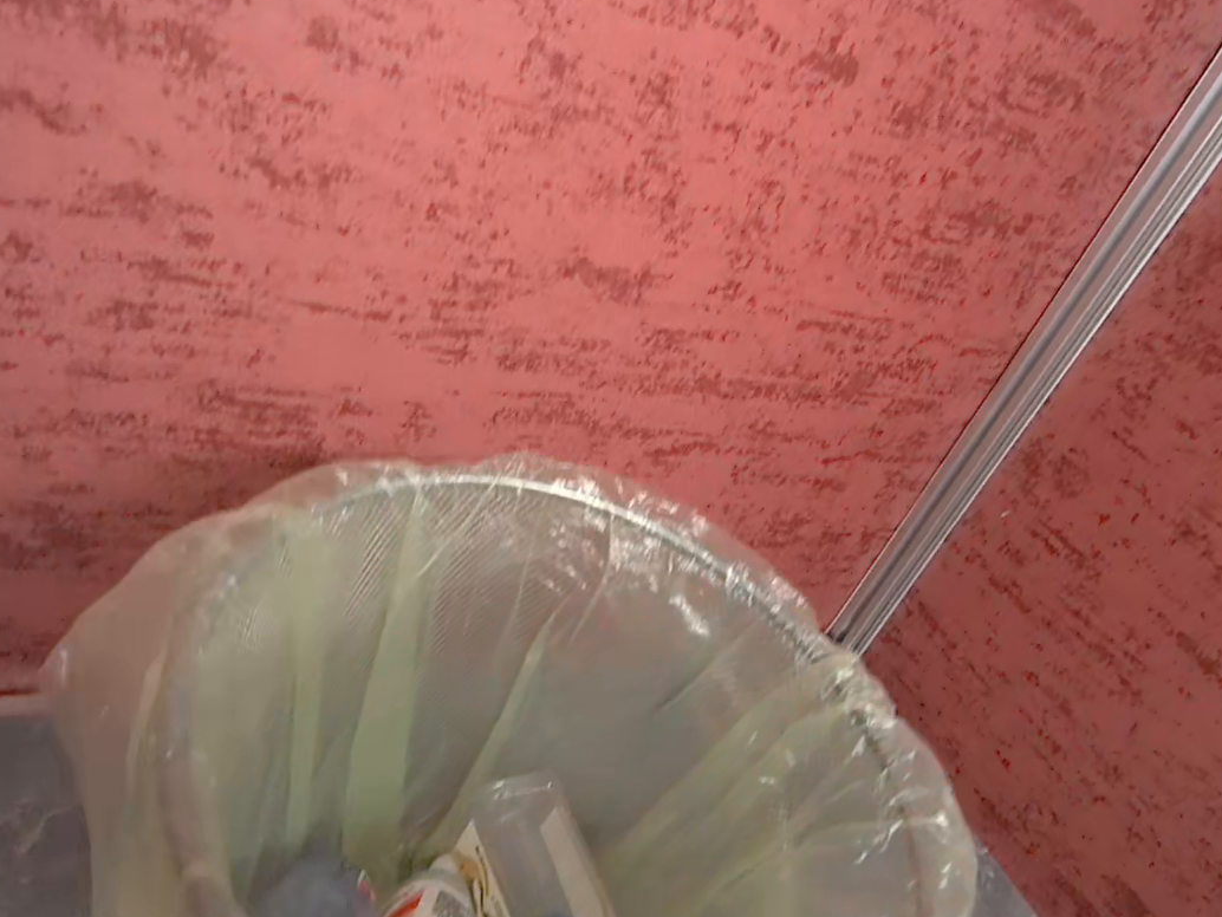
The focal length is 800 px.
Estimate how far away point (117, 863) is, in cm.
20.1
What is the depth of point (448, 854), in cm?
47.0
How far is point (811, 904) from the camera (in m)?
0.30
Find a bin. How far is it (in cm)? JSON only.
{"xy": [400, 635], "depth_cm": 37.1}
